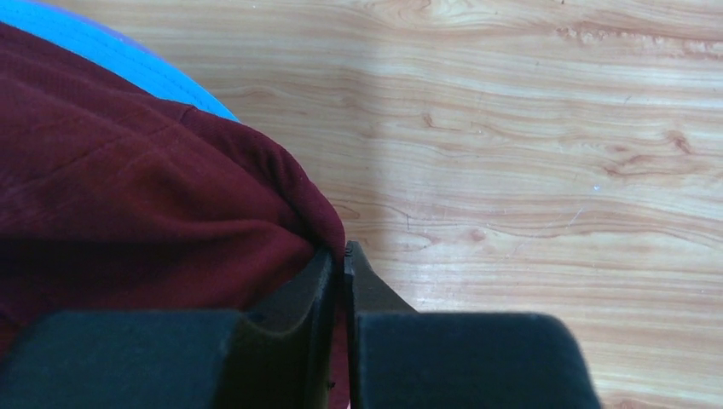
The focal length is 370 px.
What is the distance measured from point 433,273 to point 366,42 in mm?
159

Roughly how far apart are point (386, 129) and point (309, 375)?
19.1 centimetres

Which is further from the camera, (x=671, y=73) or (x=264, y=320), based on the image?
(x=671, y=73)

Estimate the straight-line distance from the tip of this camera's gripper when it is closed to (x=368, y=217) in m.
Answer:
0.100

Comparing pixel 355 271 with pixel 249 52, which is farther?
pixel 249 52

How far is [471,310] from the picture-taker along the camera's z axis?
0.847 feet

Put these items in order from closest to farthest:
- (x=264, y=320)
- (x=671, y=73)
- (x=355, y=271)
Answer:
(x=264, y=320), (x=355, y=271), (x=671, y=73)

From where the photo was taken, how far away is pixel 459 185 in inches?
9.56

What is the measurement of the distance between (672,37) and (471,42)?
12.3cm

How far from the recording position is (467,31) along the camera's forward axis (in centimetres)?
23.1

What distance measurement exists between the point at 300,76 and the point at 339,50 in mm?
30

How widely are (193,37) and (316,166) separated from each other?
118 mm

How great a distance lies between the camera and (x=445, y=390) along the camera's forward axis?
0.030 m

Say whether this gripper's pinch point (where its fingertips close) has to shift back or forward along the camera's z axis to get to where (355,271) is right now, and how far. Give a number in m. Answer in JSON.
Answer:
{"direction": "back", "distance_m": 0.041}

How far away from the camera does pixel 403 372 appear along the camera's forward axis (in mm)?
31

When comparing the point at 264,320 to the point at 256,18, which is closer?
the point at 264,320

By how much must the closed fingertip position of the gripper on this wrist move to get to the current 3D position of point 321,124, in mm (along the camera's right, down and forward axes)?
(-18, -71, 94)

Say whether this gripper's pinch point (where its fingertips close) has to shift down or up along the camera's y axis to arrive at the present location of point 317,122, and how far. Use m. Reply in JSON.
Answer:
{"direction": "up", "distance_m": 0.073}

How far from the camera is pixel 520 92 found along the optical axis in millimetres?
234

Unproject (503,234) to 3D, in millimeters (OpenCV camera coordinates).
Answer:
(97, 22, 245)

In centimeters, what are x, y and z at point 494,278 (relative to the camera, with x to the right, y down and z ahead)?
(9.3, 5.2, 24.8)

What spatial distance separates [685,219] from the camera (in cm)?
23.7

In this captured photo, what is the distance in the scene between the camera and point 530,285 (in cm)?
24.8

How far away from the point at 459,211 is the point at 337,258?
0.445ft

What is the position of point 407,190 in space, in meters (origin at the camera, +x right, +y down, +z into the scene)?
(0.033, -0.008, 0.245)

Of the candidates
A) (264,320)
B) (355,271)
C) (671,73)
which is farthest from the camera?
(671,73)

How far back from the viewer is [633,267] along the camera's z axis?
0.796 ft
